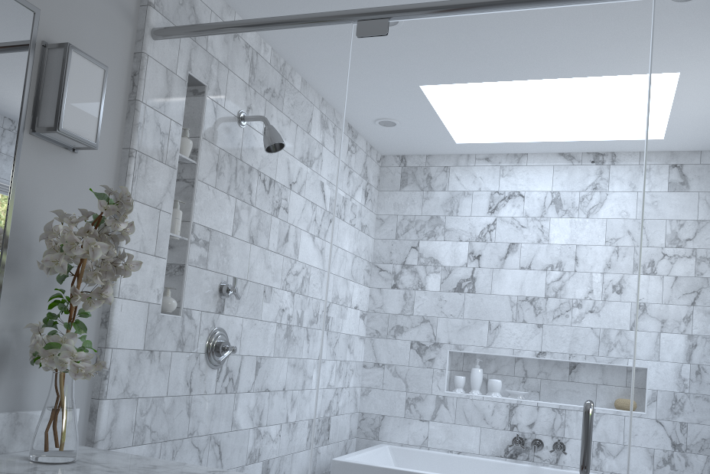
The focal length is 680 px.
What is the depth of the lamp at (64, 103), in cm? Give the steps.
Edge pixels: (76, 47), (62, 147)
Actual span ~ 28.8 cm
Span in the image = sqrt((76 - 62)**2 + (147 - 47)**2) = 101 px
Distance = focal length * actual span / span in the image = 680 * 28.8 / 101 = 193.9 cm
